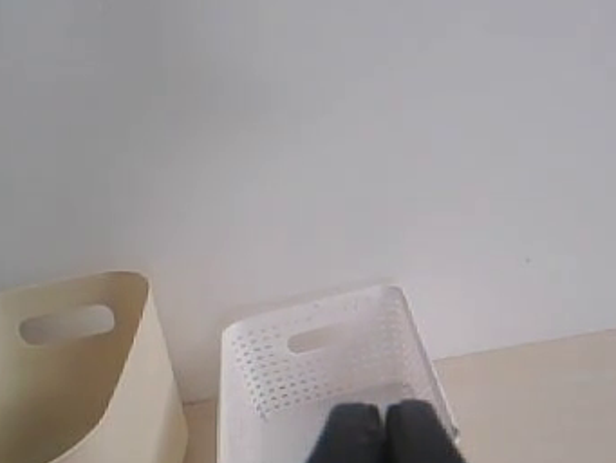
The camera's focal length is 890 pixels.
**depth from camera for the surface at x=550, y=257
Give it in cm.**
69.4cm.

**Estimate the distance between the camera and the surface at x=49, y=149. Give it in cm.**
67.1cm.

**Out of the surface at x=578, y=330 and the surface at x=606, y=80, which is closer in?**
The surface at x=606, y=80.

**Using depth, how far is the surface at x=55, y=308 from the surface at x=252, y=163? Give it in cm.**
19.9cm.

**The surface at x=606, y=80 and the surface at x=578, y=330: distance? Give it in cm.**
21.5cm.

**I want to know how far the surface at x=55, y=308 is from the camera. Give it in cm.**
72.2cm.

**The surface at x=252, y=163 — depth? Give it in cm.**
66.8cm.

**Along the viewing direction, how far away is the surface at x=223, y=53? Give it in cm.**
62.9cm.

